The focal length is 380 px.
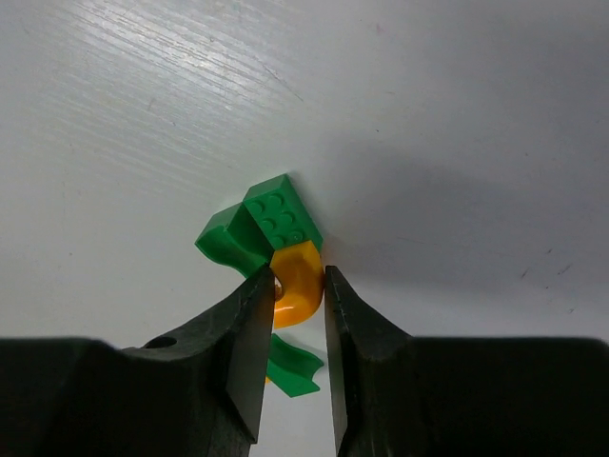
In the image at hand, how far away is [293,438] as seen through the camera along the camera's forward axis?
9.86 inches

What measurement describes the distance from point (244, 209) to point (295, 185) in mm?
22

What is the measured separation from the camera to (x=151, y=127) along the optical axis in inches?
5.14

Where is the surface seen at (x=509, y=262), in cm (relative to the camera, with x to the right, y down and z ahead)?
(7.4, 1.3, 14.0)

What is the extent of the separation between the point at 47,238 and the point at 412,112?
171 millimetres

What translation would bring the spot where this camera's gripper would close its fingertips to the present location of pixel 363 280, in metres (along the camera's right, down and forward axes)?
(0.027, 0.004, 0.007)

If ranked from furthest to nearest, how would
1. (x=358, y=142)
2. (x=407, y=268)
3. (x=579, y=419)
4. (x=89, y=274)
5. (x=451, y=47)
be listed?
(x=89, y=274) → (x=407, y=268) → (x=358, y=142) → (x=451, y=47) → (x=579, y=419)

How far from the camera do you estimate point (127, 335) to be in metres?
0.21

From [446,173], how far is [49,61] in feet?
0.45

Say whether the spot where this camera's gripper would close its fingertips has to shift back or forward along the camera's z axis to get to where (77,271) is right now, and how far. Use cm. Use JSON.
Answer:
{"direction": "forward", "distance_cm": 3.5}

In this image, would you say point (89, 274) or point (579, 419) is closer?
point (579, 419)

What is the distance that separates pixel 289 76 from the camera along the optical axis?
113mm

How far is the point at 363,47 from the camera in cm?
10.5

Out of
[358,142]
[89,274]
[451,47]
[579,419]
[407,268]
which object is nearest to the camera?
[579,419]

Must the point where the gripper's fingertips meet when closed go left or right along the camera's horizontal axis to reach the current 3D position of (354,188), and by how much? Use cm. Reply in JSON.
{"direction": "right", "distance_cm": 2.0}

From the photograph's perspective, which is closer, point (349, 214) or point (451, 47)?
point (451, 47)

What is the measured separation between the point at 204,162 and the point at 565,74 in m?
0.12

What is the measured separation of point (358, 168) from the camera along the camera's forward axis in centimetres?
12.7

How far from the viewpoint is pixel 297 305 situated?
140 mm

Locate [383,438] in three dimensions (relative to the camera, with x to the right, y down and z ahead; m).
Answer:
(0.007, 0.022, 0.039)

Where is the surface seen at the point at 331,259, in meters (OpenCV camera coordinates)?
(0.008, 0.013, 0.153)

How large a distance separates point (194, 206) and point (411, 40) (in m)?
0.10

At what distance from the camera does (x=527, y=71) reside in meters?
0.10

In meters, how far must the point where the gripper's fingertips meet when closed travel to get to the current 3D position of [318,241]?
0.02

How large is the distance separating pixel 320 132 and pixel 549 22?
6.8cm

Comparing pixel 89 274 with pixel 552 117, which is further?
pixel 89 274

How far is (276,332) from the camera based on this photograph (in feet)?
0.61
